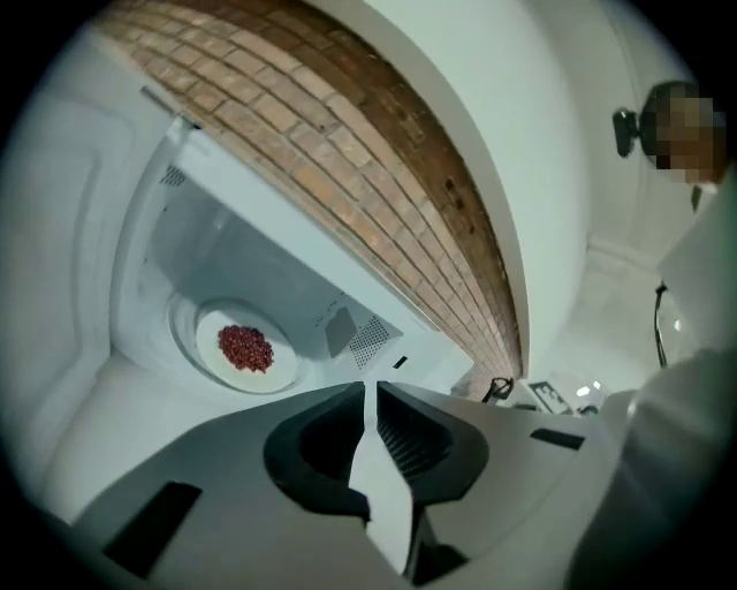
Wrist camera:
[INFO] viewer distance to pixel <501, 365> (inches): 54
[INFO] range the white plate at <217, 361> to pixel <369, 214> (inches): 17
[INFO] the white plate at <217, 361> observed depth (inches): 7
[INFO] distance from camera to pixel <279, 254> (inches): 13
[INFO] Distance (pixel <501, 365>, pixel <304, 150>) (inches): 80
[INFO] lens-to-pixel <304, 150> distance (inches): 12
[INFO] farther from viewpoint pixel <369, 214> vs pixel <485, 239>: pixel <485, 239>
